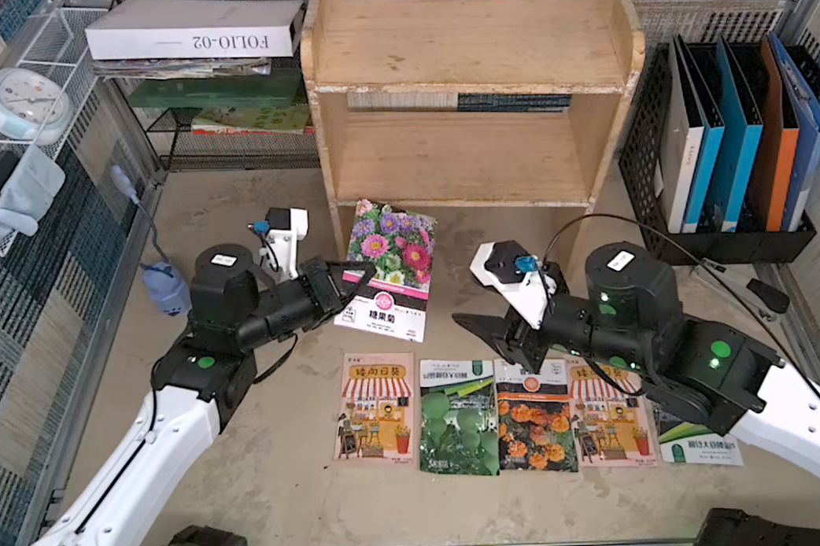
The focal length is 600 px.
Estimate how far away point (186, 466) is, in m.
0.530
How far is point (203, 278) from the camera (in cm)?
57.9
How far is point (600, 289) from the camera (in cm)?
49.6
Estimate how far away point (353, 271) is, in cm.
74.2
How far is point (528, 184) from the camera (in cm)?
91.6
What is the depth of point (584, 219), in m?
0.554
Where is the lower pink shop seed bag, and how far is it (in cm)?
(375, 419), 89.2 cm
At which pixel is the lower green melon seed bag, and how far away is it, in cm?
(459, 436), 87.4 cm
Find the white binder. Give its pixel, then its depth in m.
(682, 150), 0.873 m
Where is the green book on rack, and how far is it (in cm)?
(223, 101), 95.3 cm
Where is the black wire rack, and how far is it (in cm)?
(252, 112), 103.9 cm
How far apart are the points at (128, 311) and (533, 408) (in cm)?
69.5
